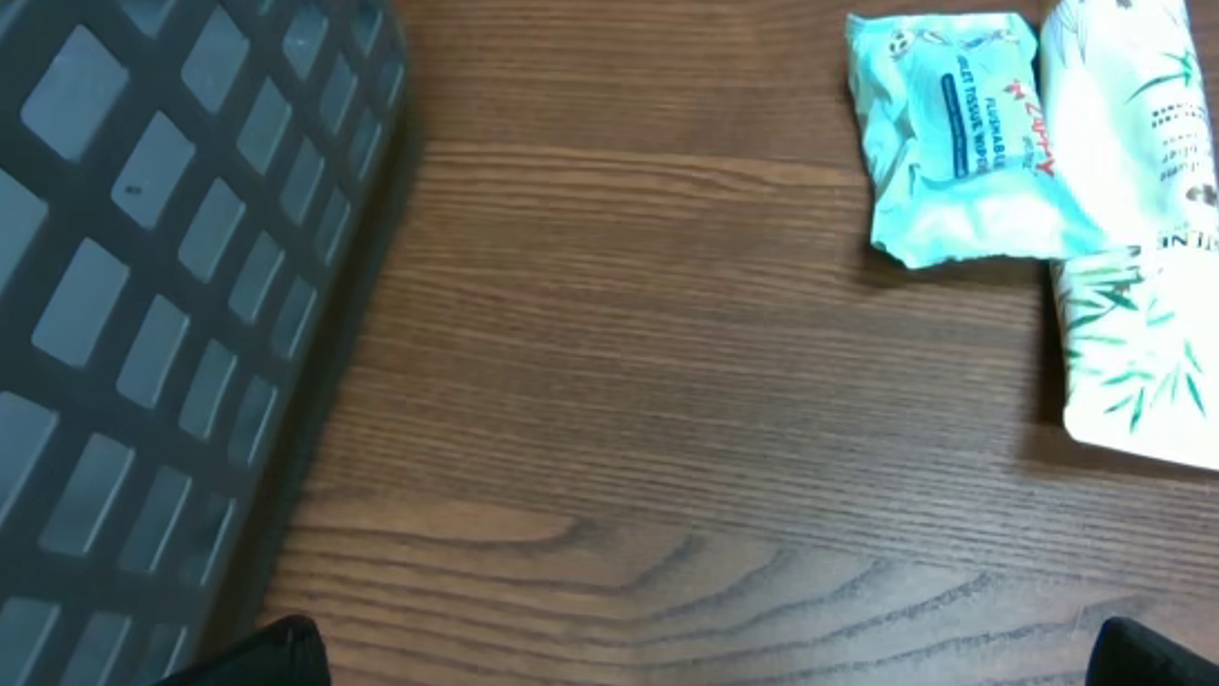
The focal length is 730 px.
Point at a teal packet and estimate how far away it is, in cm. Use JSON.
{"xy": [972, 195], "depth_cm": 25.1}
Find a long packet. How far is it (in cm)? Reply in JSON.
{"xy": [1162, 403], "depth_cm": 22.5}
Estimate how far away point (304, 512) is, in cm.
26.0
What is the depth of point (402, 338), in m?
0.286
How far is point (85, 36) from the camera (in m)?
0.147
